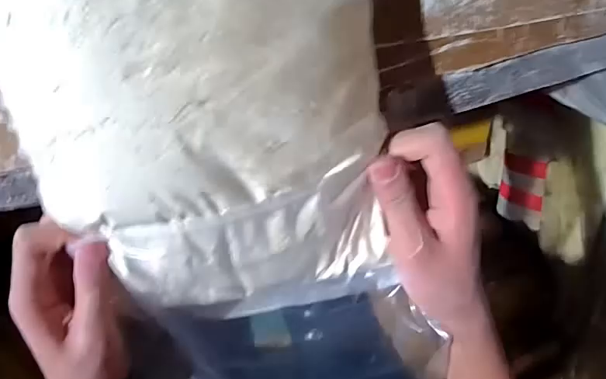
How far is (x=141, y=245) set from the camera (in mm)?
228

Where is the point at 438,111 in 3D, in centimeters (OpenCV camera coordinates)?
(9.8, -5.3, 33.0)

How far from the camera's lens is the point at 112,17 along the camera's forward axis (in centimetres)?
16.4

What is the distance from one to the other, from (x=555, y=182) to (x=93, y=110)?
36.67 inches

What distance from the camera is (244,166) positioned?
21.3 centimetres

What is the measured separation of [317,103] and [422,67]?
117 mm

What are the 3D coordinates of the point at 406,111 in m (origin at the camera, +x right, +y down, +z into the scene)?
(0.072, -0.052, 0.321)

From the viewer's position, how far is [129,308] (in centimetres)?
26.5

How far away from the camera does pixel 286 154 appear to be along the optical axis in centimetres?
22.0

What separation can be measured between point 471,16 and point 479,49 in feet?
0.087

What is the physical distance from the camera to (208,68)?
187mm

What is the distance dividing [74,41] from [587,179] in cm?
89.2

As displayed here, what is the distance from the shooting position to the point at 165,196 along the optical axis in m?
0.206

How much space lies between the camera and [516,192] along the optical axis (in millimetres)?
1022

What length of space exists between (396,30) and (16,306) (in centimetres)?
27.7

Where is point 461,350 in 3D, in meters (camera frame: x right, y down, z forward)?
(0.109, 0.113, 0.303)

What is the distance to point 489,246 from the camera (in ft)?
3.690
